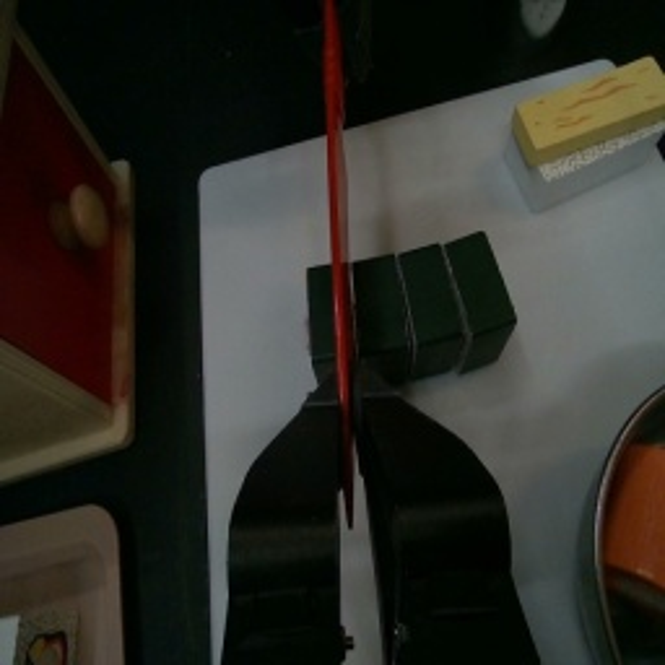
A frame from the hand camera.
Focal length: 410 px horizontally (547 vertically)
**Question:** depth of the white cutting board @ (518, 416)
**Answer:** Looking through the camera, the white cutting board @ (518, 416) is about 0.188 meters away.

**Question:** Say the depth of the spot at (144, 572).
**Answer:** From where the picture was taken, the spot at (144, 572) is about 0.188 meters away.

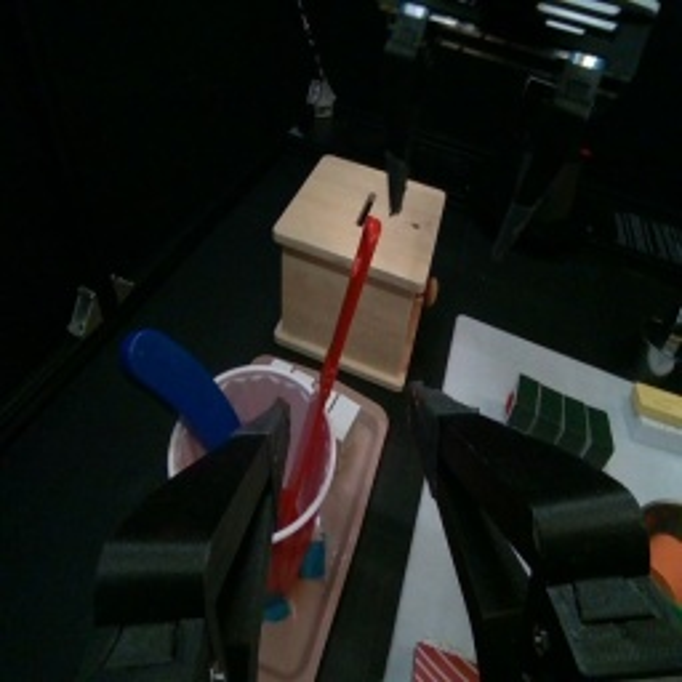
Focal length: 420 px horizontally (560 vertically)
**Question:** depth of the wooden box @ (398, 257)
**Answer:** Looking through the camera, the wooden box @ (398, 257) is about 0.392 meters away.

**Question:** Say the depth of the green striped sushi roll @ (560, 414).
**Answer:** From where the picture was taken, the green striped sushi roll @ (560, 414) is about 0.376 meters away.

